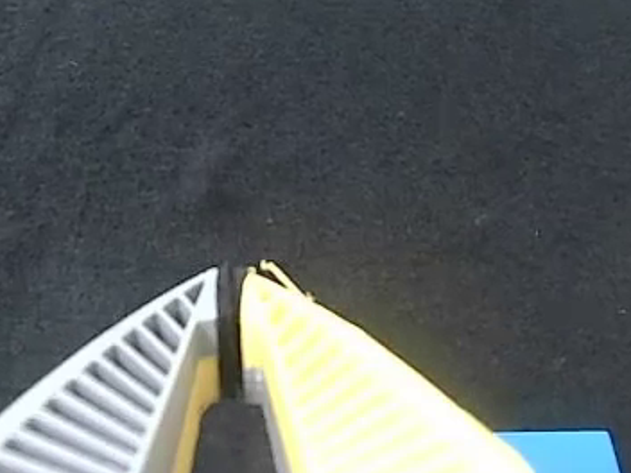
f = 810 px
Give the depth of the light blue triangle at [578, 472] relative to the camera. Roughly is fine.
Estimated at 7 inches.
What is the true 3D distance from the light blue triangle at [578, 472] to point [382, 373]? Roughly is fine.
Roughly 4 inches.
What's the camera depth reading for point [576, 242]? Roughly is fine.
Maybe 9 inches.
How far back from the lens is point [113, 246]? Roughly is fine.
I'd estimate 8 inches.
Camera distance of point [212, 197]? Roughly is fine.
Estimated at 9 inches.
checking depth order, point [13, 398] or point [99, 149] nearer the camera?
It's point [13, 398].
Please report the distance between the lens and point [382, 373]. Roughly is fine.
Around 4 inches.
